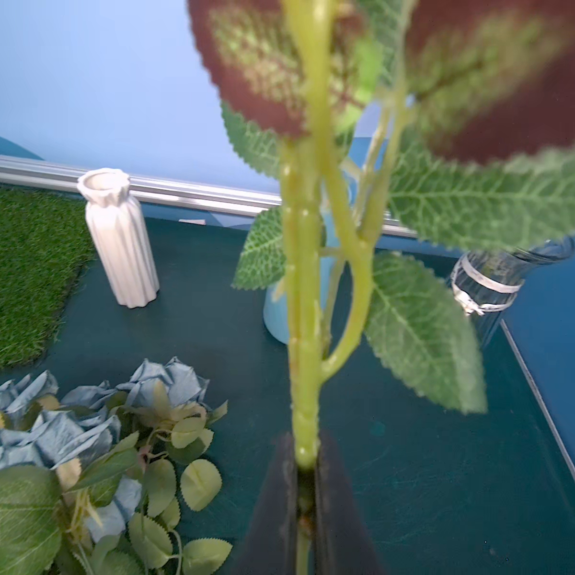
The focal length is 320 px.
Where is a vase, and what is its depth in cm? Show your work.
Location: (115, 218)
Endpoints: (98, 170), (144, 305)
Apparent size = sqrt((144 - 98)**2 + (305 - 170)**2) = 143 px
Actual size ~ 17.4 cm
Distance from the camera = focal length * actual size / apparent size = 320 * 17.4 / 143 = 38.9 cm
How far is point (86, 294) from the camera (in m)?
0.48
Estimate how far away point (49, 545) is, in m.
0.20
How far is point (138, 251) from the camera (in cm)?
40.8
